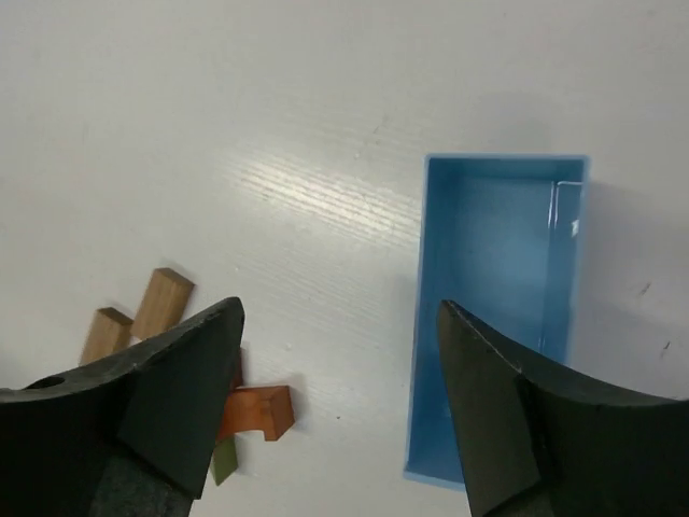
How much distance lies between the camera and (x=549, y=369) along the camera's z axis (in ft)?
0.279

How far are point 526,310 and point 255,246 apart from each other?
0.197 meters

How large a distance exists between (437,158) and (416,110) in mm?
54

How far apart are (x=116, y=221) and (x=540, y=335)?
345mm

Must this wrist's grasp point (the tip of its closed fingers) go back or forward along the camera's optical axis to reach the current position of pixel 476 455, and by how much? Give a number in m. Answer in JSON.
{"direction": "back", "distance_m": 0.047}

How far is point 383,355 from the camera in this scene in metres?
0.296

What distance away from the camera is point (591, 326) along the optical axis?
10.14 inches

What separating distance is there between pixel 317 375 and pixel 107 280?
207 millimetres

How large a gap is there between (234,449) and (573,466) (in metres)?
0.325

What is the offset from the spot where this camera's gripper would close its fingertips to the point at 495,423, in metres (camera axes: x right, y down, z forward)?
(0.036, 0.016, -0.061)

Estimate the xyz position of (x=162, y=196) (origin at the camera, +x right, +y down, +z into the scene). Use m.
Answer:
(-0.158, -0.048, 0.346)

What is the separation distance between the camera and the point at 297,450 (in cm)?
31.8

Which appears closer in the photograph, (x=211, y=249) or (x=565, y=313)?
(x=565, y=313)

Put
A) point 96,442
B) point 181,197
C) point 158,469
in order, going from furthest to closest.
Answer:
point 181,197
point 158,469
point 96,442

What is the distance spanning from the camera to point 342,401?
30.6cm

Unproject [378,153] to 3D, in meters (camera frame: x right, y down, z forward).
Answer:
(0.017, -0.070, 0.292)

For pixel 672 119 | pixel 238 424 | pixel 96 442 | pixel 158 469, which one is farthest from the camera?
pixel 238 424

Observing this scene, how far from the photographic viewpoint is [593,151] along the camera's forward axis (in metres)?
0.254

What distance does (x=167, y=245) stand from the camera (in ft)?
1.134

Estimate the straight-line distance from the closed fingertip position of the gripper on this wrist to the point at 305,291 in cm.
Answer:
16.6

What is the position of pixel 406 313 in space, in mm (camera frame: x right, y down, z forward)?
(36, 40, 291)

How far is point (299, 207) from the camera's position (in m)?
0.311

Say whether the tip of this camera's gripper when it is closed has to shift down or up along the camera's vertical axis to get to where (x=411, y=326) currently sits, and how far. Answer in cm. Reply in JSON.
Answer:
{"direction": "down", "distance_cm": 3.0}

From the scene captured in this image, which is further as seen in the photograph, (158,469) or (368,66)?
(368,66)

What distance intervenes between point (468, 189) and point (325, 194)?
0.100 m

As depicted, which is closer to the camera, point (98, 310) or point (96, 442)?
point (96, 442)

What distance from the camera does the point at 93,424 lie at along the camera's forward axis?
0.067m
